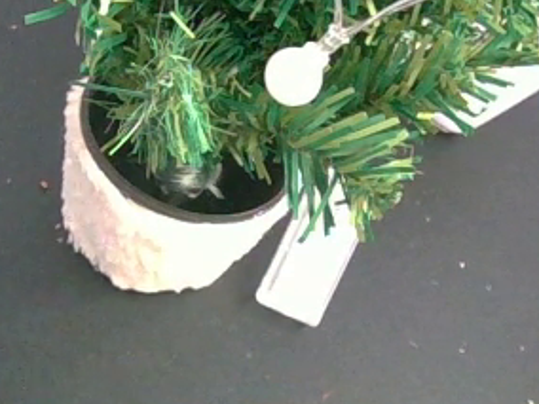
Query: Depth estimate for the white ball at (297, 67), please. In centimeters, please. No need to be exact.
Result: Around 20 cm.
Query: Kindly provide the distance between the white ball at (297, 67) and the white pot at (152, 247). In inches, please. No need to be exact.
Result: The distance is about 5 in.
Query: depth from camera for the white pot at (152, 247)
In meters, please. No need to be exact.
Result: Approximately 0.31 m.
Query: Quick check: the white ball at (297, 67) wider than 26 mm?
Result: no
